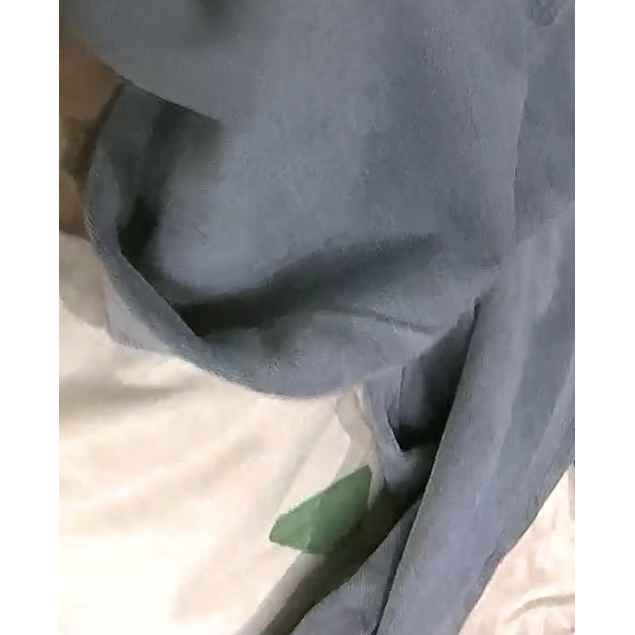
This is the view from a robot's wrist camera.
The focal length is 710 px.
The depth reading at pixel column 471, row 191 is 219mm.
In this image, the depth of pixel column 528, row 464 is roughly 344mm.
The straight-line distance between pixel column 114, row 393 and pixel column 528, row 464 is 206mm.
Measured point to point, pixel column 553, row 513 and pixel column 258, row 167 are 328mm apart.
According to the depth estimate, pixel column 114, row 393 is 250mm from the camera.
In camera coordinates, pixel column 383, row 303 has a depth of 205mm.
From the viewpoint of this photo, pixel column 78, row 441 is 242mm away.
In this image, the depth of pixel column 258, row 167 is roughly 198mm.
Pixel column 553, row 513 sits 426mm from the camera.
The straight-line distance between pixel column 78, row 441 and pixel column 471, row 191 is 157mm.
